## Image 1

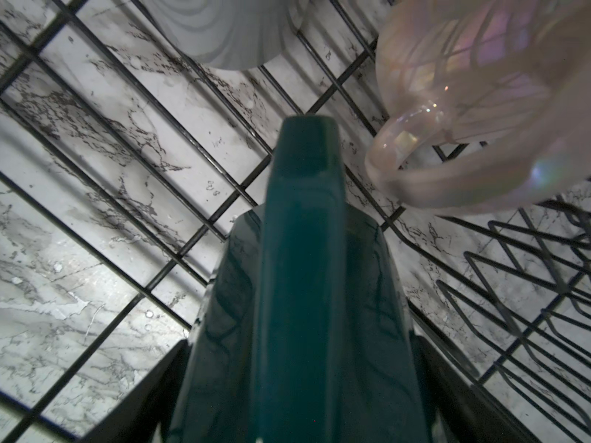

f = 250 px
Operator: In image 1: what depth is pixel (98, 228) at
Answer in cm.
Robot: 15.5cm
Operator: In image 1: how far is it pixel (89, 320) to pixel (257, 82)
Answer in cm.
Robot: 18.0cm
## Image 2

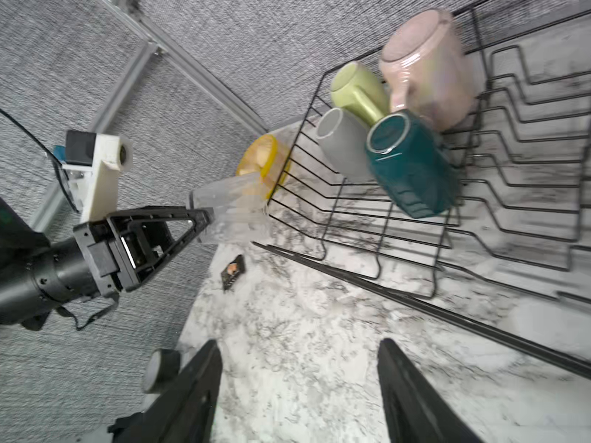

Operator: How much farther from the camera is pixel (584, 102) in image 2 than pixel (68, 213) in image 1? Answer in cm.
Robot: 11.0cm
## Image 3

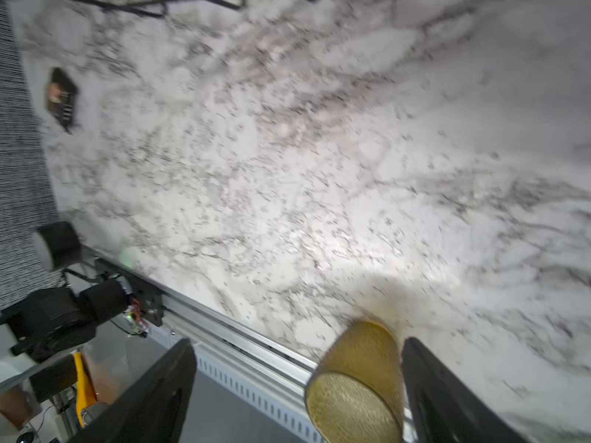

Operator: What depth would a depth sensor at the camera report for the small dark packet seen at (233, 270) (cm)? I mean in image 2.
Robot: 63.1cm
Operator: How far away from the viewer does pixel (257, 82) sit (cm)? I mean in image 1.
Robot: 15.5cm
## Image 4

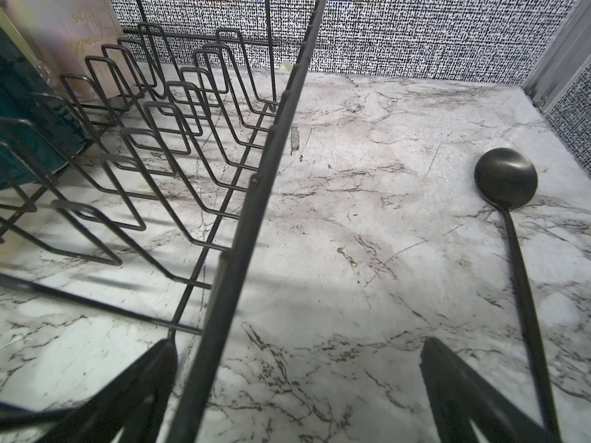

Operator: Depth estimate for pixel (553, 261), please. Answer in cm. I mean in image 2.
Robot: 23.5cm
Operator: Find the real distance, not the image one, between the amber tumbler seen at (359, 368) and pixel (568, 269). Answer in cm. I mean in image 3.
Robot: 15.5cm
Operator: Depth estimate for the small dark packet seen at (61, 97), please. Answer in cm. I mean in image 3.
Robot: 40.0cm
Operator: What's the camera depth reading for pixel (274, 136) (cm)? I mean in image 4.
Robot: 8.8cm
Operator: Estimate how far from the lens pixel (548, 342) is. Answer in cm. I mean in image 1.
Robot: 22.6cm
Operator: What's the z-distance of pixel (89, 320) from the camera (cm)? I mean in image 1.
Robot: 16.4cm
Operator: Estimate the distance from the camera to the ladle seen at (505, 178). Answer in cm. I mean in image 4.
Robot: 20.6cm
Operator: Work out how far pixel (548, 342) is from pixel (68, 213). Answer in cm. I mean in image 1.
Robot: 39.2cm
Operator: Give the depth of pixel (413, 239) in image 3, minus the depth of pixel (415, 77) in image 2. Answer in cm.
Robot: -6.1cm
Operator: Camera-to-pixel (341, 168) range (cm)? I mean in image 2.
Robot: 37.7cm
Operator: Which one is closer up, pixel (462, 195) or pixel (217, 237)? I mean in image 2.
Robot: pixel (217, 237)
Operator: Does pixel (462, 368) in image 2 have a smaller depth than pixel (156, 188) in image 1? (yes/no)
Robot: no
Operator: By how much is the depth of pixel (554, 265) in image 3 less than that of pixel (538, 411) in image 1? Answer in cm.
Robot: 7.4cm
